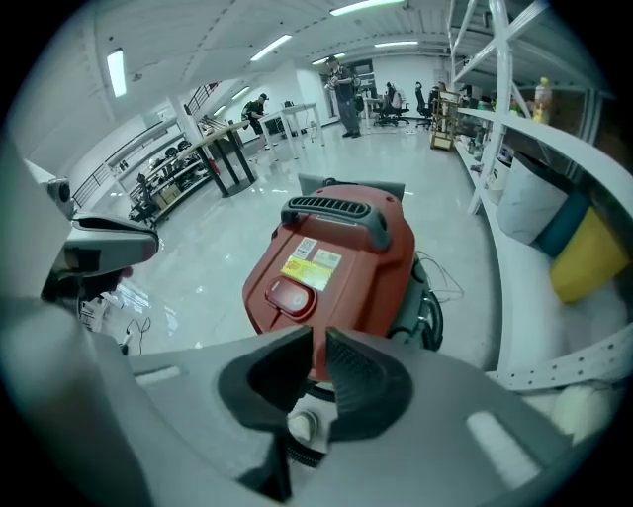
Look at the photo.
depth from camera for the spot at pixel column 242, row 137
=> Its depth is about 203.2 inches.
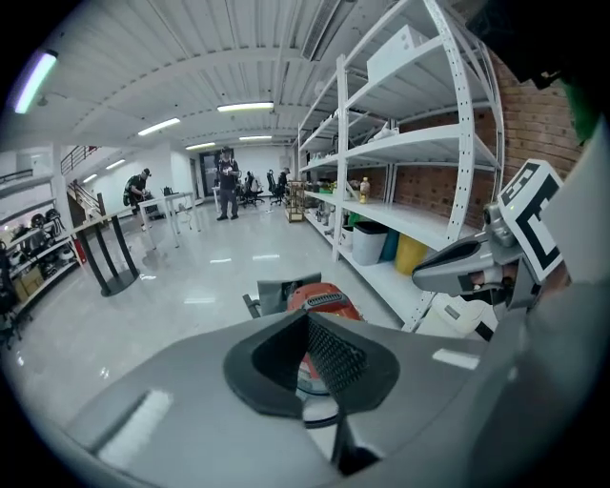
depth from camera for the spot at pixel column 426, row 194
=> Its depth is about 39.1 inches.
